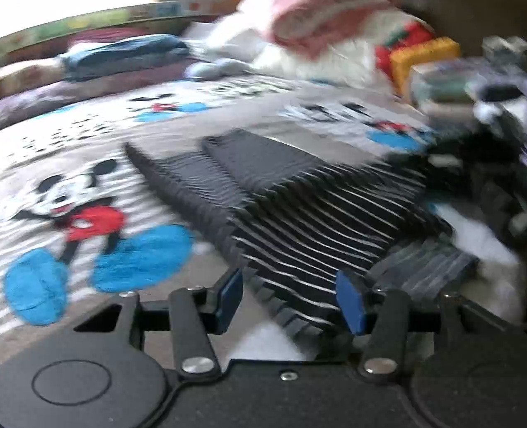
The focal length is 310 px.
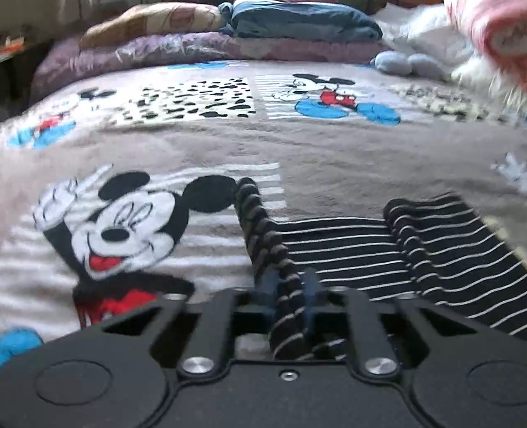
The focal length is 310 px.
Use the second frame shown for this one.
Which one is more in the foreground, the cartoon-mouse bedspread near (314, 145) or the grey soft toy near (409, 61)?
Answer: cartoon-mouse bedspread
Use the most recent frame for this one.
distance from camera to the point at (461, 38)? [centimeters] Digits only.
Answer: 81.2
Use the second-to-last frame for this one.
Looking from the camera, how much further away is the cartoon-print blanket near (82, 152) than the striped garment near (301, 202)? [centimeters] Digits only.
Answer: 22.7
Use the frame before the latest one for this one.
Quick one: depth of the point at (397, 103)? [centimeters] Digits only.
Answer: 79.5
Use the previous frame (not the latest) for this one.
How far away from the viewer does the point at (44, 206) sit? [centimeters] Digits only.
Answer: 36.1
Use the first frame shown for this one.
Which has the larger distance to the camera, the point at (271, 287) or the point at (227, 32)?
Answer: point at (227, 32)
